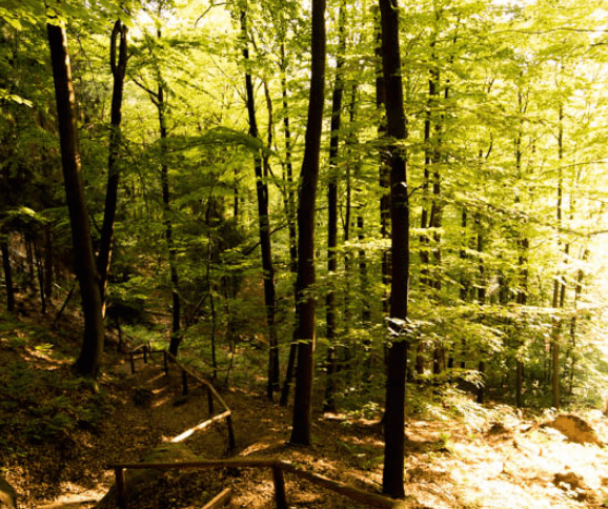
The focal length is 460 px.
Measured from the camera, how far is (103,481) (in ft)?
26.2

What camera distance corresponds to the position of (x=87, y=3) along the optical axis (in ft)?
22.3

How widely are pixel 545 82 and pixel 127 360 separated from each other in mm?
19795

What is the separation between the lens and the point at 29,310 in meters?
16.1

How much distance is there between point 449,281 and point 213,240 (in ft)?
22.8

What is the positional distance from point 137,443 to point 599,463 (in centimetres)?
1080

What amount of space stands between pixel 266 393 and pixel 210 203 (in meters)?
6.92

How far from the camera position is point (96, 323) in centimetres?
1005

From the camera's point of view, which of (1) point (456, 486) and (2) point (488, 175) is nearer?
(2) point (488, 175)

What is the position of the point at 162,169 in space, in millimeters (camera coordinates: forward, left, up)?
(13144, 4134, 2481)

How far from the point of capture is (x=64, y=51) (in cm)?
894

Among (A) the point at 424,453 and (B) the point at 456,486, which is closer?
(B) the point at 456,486

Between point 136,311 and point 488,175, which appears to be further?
point 136,311

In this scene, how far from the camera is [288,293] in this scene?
1388 cm

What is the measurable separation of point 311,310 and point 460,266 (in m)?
5.75

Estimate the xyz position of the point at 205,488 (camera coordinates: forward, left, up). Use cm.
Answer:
(746, 159, -373)

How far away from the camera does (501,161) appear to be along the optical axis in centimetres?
1645

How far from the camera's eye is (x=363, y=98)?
11.8 meters

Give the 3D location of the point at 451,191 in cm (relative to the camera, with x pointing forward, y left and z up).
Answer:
(807, -255, 110)

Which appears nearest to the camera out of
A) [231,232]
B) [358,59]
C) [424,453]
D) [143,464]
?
[143,464]

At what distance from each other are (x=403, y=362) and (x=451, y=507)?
295 centimetres

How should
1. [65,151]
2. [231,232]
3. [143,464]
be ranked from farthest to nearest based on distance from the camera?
[231,232] > [65,151] > [143,464]

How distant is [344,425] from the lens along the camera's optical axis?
41.0 ft
